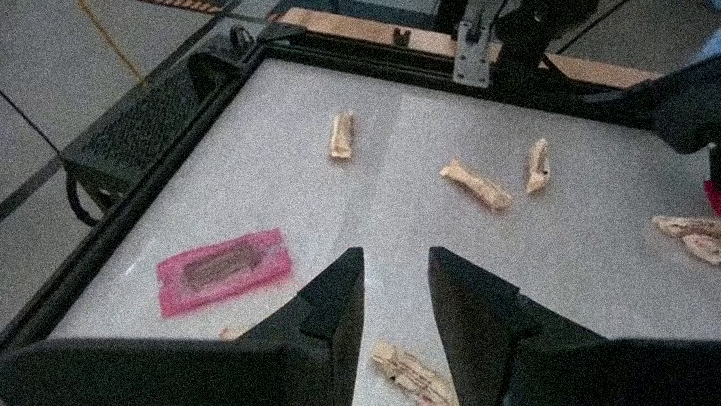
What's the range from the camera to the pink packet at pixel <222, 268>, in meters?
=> 0.32 m
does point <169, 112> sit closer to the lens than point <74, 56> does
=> yes
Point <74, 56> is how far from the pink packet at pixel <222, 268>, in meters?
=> 2.42 m
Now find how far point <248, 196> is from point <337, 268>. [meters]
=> 0.31 m
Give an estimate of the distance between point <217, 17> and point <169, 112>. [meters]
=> 1.98 m
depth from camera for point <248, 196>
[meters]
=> 0.38 m
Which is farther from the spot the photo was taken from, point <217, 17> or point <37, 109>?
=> point <217, 17>
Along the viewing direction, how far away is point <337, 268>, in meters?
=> 0.09 m
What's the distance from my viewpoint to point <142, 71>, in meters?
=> 2.00 m
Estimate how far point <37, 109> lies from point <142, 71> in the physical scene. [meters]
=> 0.52 m
